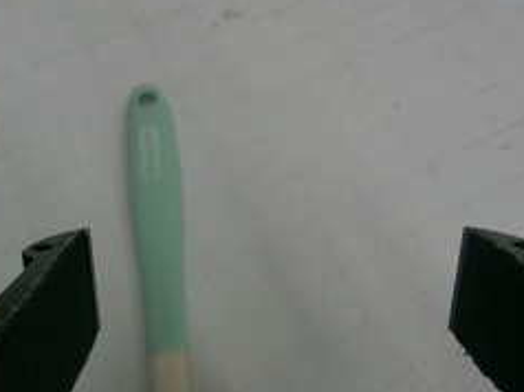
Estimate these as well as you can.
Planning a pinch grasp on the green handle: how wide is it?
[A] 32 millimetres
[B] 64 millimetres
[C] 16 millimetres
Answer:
C
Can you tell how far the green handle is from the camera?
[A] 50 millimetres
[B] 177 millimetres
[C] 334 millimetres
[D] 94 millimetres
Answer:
B
